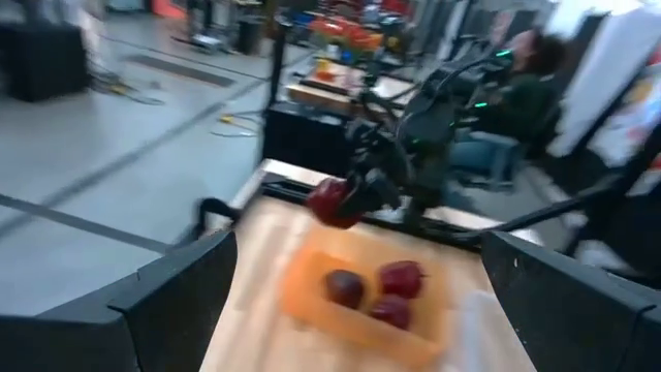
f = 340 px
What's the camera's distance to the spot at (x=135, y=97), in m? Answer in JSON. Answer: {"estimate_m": 3.27}
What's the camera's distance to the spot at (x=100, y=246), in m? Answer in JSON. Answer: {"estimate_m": 1.64}
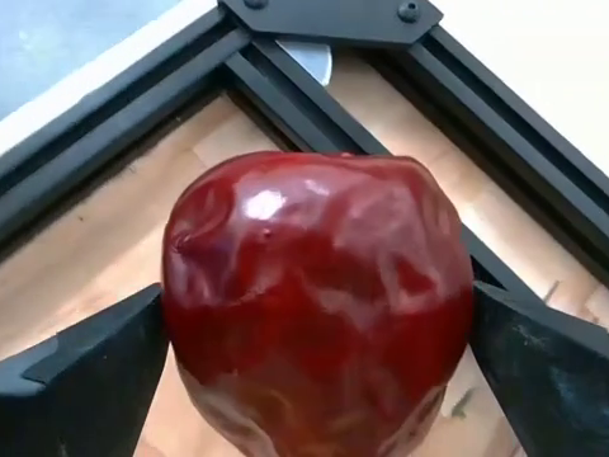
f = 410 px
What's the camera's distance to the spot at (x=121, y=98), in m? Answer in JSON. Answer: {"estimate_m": 0.14}
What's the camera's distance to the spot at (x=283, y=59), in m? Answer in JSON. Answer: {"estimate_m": 0.15}
